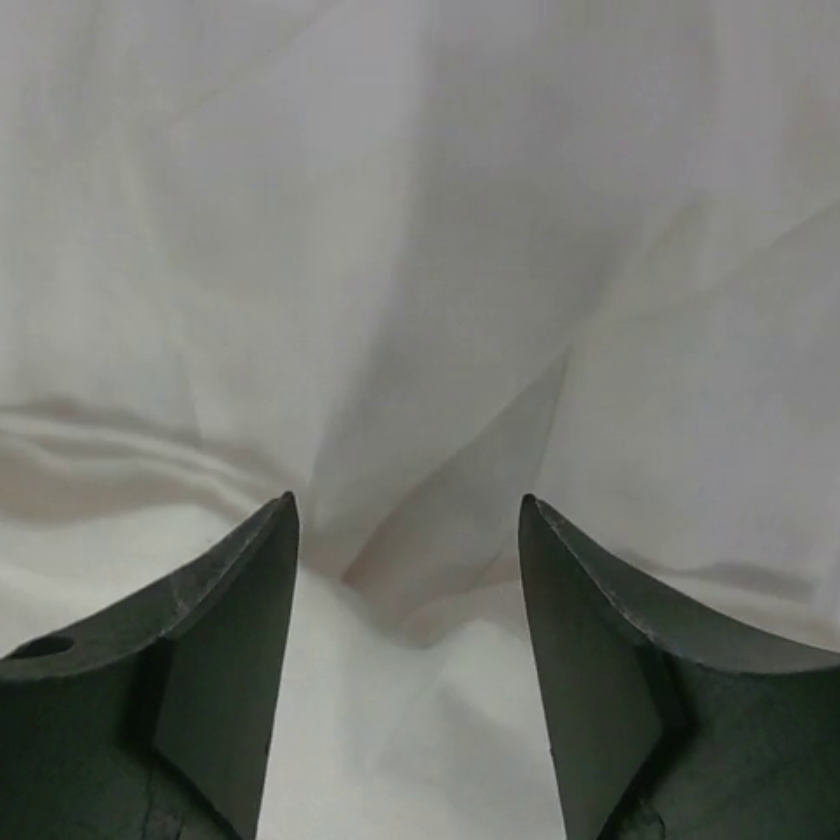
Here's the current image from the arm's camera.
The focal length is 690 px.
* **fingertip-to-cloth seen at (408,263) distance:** 61 mm
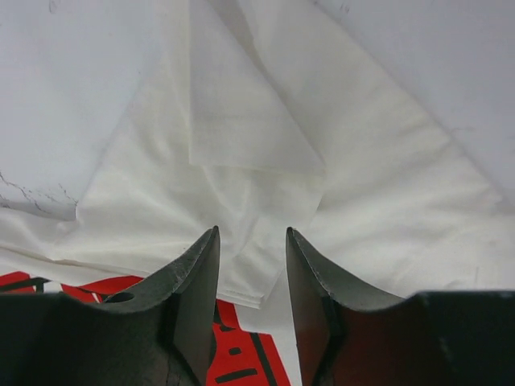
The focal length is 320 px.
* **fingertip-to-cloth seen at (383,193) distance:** 82 mm
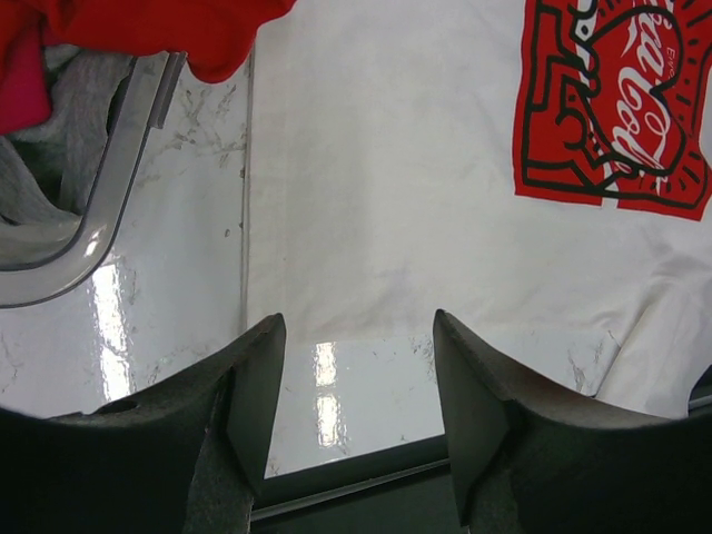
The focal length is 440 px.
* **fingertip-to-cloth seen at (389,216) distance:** 195 mm
